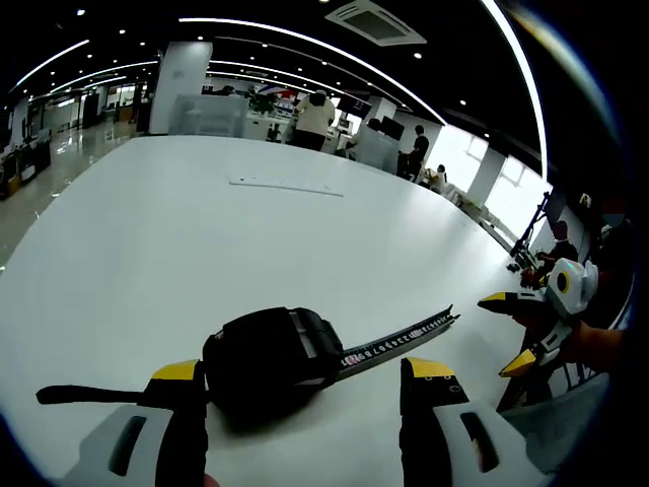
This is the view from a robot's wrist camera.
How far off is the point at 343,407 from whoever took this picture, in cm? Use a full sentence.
The point at 343,407 lies at roughly 15.0 centimeters from the camera.
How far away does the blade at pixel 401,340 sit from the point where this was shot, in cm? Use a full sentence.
In camera coordinates, the blade at pixel 401,340 has a depth of 21.6 centimeters.
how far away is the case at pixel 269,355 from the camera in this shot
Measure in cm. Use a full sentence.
The case at pixel 269,355 is at a depth of 9.4 centimeters.
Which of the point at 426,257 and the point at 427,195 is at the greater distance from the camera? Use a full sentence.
Of the point at 426,257 and the point at 427,195, the one with the larger depth is the point at 427,195.
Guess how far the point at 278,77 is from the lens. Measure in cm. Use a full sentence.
Looking through the camera, the point at 278,77 is about 488.3 centimeters away.
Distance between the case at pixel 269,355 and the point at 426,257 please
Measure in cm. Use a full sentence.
The case at pixel 269,355 and the point at 426,257 sit about 43.6 centimeters from each other.
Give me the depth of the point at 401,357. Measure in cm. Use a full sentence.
Looking through the camera, the point at 401,357 is about 20.6 centimeters away.
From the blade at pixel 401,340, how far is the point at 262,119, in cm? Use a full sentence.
The distance of the blade at pixel 401,340 from the point at 262,119 is about 354.2 centimeters.
